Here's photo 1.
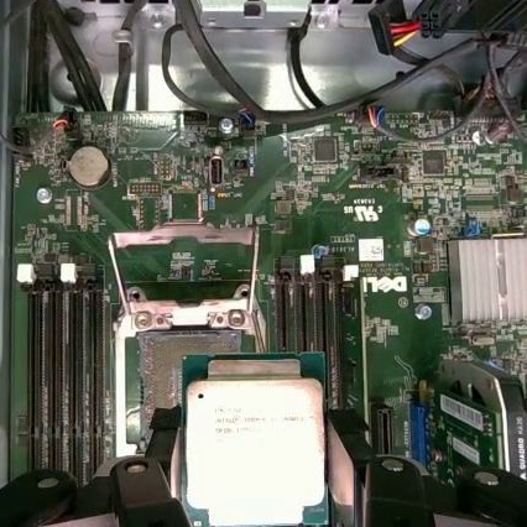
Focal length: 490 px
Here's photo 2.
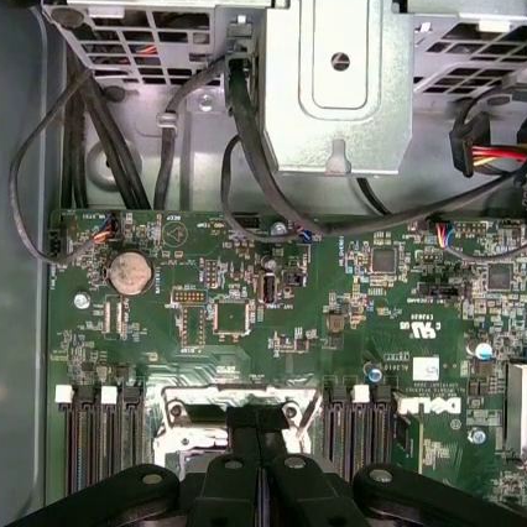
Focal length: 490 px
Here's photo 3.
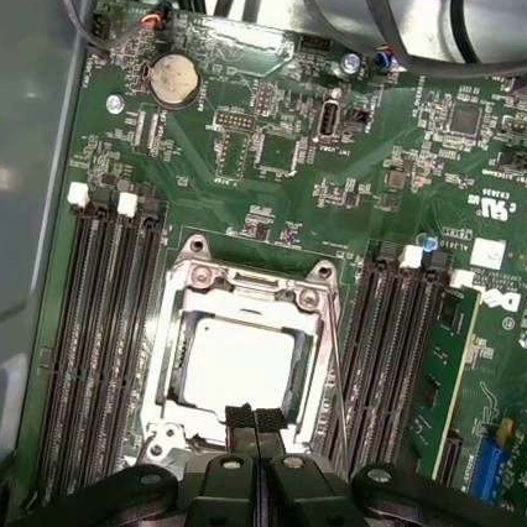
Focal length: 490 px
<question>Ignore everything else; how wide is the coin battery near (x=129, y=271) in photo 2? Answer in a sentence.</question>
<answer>I'd estimate 2.0 centimeters.</answer>
